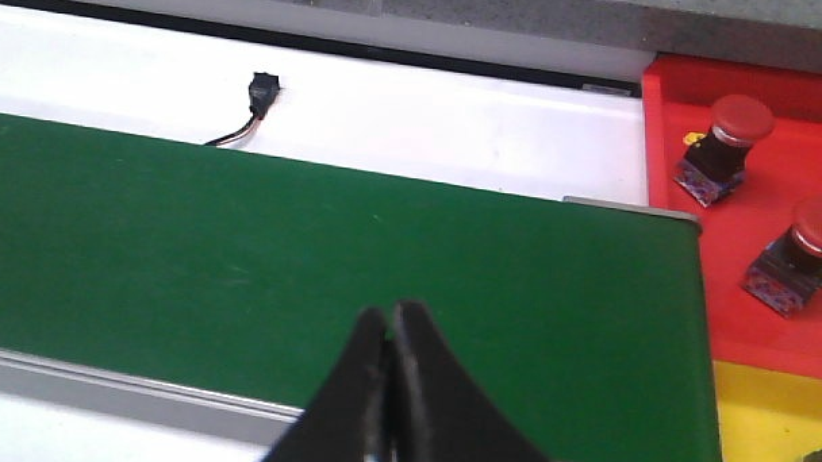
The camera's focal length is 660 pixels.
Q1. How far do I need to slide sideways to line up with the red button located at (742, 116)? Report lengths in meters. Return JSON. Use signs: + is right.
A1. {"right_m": 0.219}

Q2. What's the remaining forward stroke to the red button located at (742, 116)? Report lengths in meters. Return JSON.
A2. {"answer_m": 0.311}

